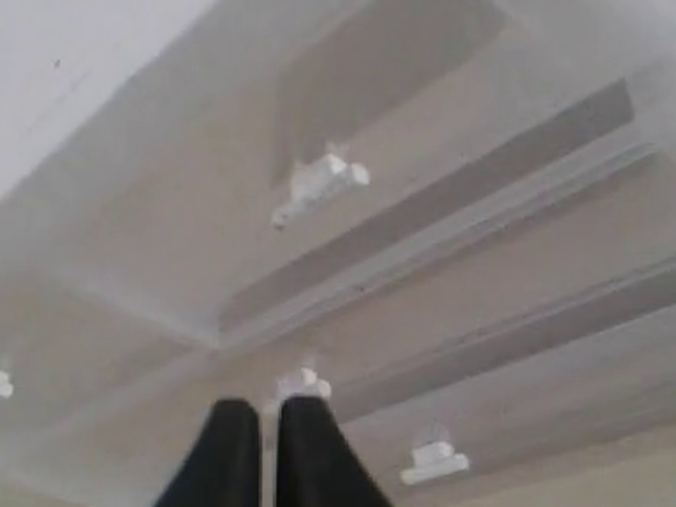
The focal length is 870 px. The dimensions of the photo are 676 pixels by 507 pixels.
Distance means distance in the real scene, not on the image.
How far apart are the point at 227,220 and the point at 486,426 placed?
14.8cm

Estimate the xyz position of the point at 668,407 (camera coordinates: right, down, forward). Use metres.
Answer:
(0.116, 0.054, 0.321)

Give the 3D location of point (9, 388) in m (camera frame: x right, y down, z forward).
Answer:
(-0.124, 0.051, 0.322)

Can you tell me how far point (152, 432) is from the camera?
0.368m

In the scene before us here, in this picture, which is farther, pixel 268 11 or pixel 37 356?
pixel 37 356

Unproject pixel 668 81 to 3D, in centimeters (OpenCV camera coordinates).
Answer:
(7.2, -3.8, 19.7)

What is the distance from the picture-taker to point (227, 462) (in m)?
0.096

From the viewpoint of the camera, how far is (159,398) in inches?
13.52

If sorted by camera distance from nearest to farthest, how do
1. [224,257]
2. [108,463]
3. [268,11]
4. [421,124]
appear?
[268,11] < [421,124] < [224,257] < [108,463]

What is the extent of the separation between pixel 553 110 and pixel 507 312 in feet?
0.295

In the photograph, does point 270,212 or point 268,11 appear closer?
point 268,11

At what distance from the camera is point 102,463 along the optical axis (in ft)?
1.291

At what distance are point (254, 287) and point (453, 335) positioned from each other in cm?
6.9

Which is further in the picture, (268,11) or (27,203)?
(27,203)

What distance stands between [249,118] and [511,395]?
6.28 inches

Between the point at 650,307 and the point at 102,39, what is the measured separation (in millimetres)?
175

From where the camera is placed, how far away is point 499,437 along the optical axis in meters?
0.347

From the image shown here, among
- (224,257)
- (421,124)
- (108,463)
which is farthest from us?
(108,463)

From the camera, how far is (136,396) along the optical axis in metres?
0.331

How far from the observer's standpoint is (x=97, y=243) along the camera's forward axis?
250 millimetres

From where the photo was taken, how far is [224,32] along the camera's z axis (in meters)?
0.175

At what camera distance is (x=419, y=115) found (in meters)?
0.210

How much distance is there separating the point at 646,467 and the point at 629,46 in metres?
0.185
